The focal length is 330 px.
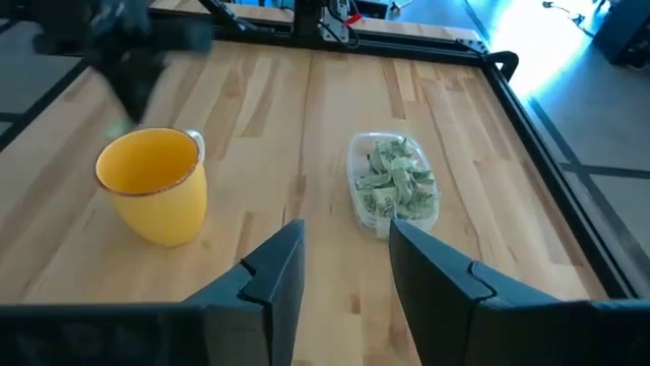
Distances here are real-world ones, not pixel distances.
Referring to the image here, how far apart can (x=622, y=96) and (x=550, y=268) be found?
3.088 meters

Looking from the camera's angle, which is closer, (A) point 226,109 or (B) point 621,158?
(A) point 226,109

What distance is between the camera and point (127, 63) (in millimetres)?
343

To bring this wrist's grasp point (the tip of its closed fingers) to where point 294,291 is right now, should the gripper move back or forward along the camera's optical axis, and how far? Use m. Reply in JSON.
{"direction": "back", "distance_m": 0.029}

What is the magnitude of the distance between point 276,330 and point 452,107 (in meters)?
0.582

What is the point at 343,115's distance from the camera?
52.9 cm

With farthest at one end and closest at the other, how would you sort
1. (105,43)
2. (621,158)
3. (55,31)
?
1. (621,158)
2. (105,43)
3. (55,31)

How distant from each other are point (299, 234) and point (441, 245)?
0.038 meters

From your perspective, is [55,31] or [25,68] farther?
[25,68]

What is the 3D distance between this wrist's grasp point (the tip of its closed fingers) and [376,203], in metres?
0.258

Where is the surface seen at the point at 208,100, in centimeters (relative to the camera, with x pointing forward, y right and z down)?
(52.3, -18.0, -12.9)

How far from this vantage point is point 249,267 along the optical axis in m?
0.070

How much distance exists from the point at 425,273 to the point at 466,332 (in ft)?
0.060

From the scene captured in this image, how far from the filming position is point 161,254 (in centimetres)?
34.0

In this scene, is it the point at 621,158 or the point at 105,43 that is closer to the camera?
the point at 105,43

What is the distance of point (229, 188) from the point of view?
16.00 inches

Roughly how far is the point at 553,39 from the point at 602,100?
1.032m

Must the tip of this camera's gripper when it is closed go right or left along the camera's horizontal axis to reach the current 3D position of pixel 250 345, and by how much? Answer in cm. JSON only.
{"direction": "left", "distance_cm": 2.1}

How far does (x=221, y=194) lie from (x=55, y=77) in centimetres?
37.8

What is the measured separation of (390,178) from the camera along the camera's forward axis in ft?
1.226

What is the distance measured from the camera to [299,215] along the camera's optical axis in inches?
15.37

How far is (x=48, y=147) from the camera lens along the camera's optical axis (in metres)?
0.423

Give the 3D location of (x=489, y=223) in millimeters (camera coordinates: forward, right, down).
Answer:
(408, 207, 52)

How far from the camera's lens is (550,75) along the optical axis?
2654 millimetres

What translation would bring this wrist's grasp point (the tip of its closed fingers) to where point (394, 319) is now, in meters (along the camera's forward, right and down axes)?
(0.209, 0.059, 0.115)

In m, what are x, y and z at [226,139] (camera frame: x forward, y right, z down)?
(0.465, -0.134, -0.059)

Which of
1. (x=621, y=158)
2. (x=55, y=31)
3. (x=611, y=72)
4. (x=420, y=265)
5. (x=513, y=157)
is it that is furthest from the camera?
(x=611, y=72)
